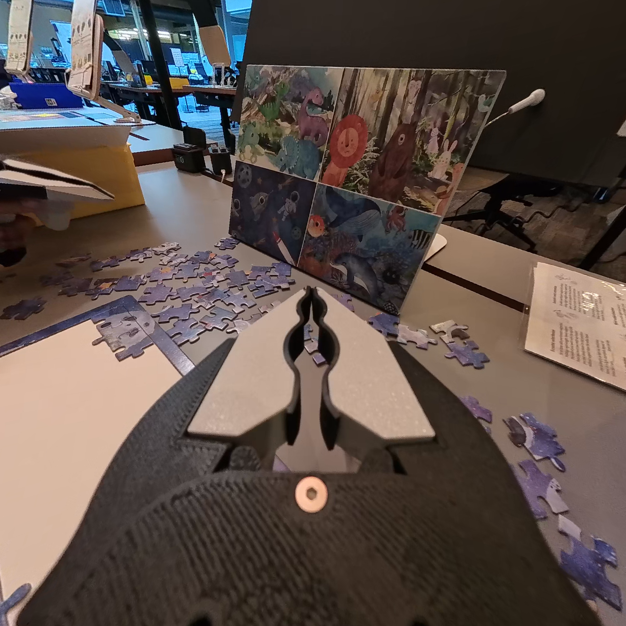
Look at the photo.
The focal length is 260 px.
**How far back from the lens is the spot at pixel 498,339?**
28.0 centimeters

**In this picture, how far from the camera is the spot at pixel 314,520?**
4.7 centimeters

**What is the distance between the camera and the spot at pixel 107,365?**
23.9 centimeters

**What is the distance between the spot at pixel 107,365 and the spot at pixel 540,28, measured point to point?**
46.1 centimeters

